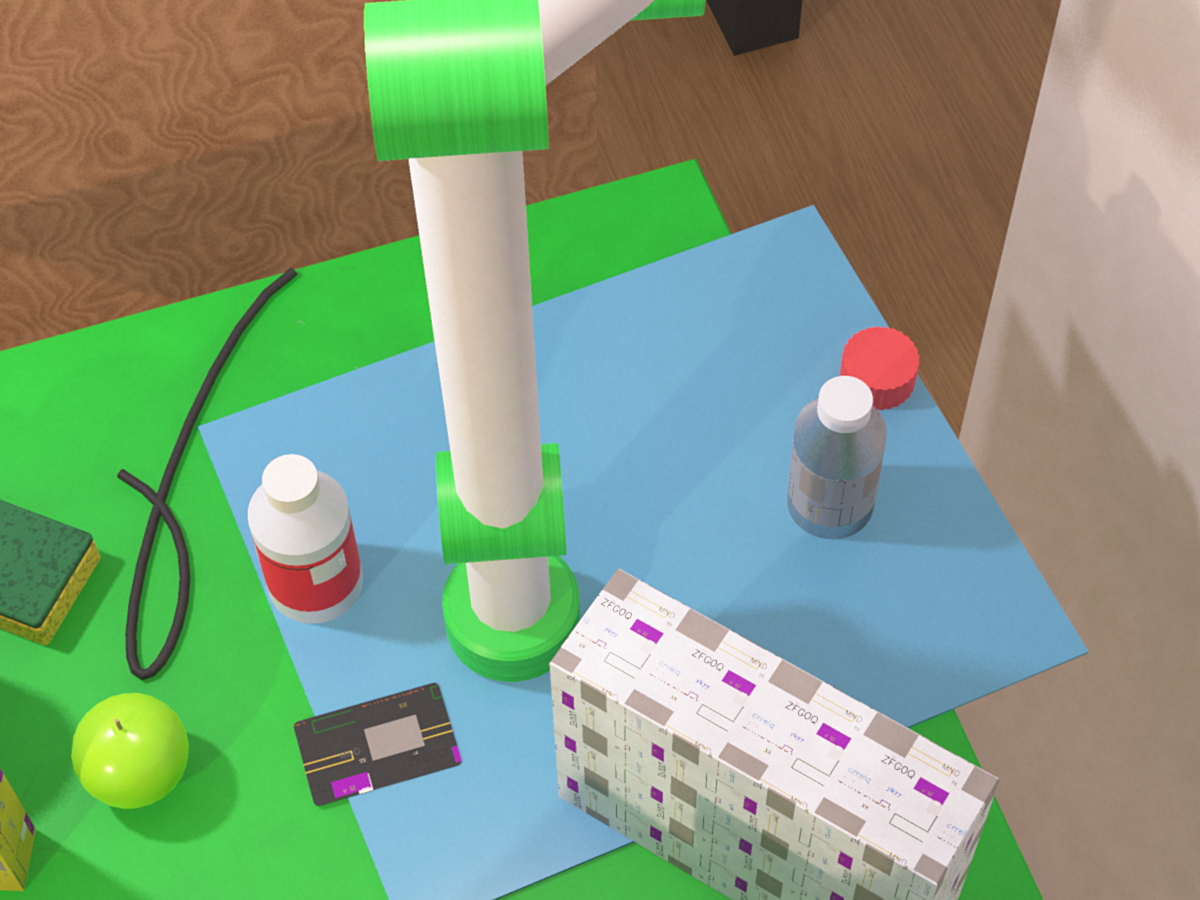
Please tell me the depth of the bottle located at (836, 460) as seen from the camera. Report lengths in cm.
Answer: 127
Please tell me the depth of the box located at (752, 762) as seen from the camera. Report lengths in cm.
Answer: 108
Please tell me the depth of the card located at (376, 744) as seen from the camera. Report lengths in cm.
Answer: 127
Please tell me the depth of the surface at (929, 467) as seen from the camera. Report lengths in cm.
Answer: 137
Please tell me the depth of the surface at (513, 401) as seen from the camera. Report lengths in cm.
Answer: 105
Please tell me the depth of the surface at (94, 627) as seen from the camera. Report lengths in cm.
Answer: 132
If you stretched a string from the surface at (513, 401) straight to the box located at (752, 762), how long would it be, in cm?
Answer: 21
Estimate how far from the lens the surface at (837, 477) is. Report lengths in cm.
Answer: 128
